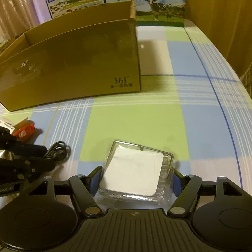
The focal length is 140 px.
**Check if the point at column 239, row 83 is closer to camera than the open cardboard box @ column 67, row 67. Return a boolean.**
False

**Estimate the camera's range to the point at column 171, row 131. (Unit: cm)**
20 cm

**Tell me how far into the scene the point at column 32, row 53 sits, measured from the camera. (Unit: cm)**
16 cm

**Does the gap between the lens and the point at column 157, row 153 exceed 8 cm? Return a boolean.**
True

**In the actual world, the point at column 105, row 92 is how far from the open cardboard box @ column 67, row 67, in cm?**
8 cm

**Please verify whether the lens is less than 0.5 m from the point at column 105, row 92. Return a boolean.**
True

